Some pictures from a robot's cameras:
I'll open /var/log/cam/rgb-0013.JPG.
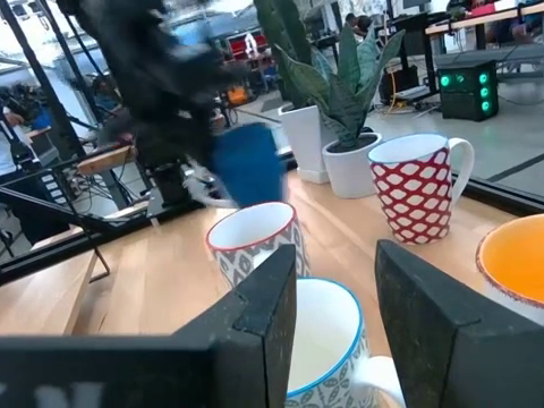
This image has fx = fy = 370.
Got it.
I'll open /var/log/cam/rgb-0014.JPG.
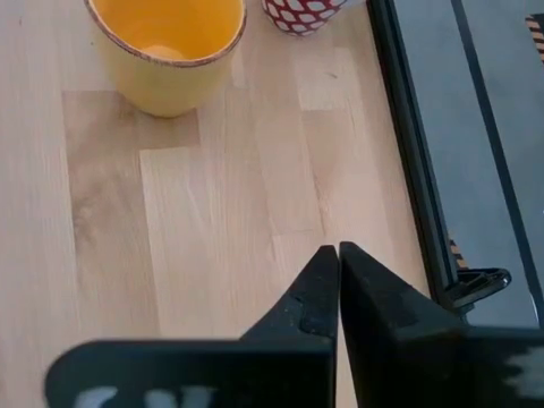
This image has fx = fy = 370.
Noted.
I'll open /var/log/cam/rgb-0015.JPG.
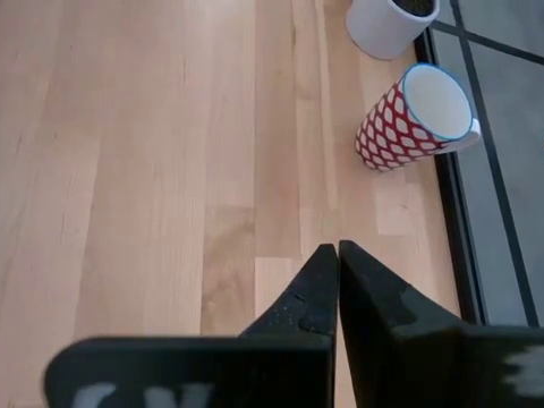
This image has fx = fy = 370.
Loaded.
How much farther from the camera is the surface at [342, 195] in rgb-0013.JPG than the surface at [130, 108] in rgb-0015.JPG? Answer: 22.3 cm.
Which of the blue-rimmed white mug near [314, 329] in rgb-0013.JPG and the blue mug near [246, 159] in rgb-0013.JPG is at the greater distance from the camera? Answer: The blue mug.
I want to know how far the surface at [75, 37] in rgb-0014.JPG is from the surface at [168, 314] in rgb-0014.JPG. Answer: About 21.5 cm.
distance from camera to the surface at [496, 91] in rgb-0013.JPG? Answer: About 310.1 cm.
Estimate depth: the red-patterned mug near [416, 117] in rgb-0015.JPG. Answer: About 33.0 cm.
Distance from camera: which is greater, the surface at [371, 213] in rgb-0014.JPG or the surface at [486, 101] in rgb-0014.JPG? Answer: The surface at [486, 101] in rgb-0014.JPG.
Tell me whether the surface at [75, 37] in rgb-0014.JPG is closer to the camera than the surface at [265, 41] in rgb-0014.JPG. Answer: Yes.
